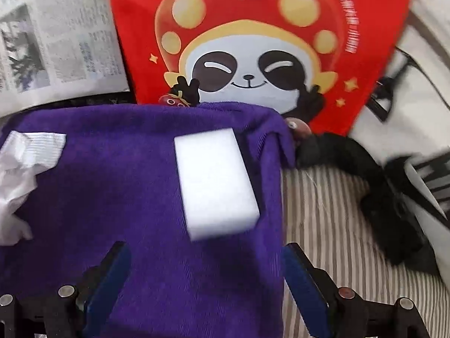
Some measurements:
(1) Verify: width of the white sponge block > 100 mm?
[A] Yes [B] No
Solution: [B] No
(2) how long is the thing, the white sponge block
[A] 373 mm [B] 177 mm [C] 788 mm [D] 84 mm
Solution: [D] 84 mm
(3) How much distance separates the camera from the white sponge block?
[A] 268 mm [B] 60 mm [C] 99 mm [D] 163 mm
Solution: [D] 163 mm
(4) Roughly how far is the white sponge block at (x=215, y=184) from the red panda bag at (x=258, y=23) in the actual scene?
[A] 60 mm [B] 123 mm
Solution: [B] 123 mm
